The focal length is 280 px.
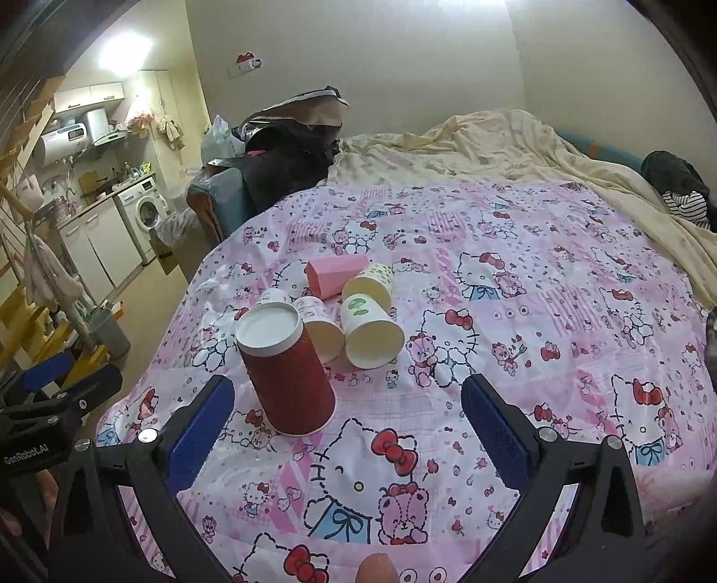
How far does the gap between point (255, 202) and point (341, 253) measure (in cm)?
32.9

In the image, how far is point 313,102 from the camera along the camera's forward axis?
1.026m

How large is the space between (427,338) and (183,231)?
0.852m

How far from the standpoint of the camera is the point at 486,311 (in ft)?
1.205

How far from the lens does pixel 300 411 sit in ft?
0.813

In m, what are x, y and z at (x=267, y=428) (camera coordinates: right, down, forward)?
(-0.091, 0.147, 0.280)

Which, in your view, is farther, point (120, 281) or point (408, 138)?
point (120, 281)

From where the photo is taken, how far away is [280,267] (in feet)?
1.744

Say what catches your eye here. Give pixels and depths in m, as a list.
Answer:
- pink cartoon-cat sheet [516,278]: 0.400 m
- red cup [287,372]: 0.222 m
- pink box [334,274]: 0.428 m

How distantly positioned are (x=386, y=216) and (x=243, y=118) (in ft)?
4.785

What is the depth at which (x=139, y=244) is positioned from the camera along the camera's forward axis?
2119 mm

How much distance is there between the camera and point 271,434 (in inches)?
10.72

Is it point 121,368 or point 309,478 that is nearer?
point 309,478

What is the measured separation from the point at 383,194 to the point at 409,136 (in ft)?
2.435

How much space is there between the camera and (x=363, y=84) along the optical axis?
129.7cm

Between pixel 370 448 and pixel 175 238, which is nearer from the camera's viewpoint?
pixel 370 448

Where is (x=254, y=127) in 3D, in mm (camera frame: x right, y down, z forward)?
(-461, -851, 1131)

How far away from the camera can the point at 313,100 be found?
3.338 ft
